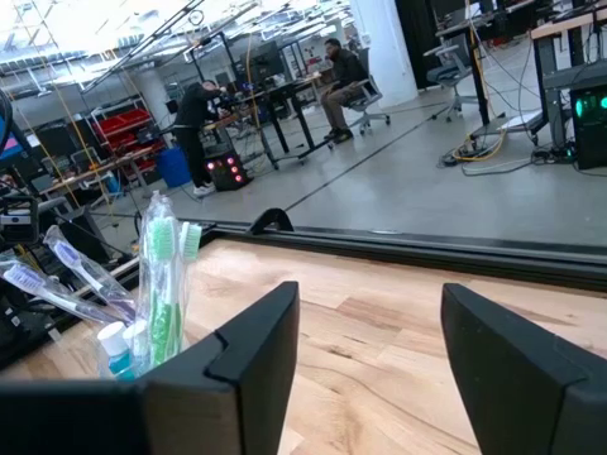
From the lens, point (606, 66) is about 2.2 metres away.
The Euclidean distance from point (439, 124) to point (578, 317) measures 4.8 metres.
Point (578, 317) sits 0.3 metres from the camera.
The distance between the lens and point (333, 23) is 5.5 metres.
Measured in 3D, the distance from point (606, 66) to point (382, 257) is 2.5 metres.
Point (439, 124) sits 4.7 metres from the camera.
